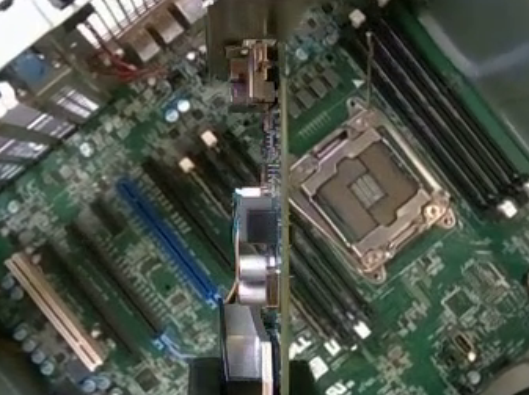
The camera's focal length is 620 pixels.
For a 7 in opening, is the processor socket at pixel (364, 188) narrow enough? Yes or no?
Yes
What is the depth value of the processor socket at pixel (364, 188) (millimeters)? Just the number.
383
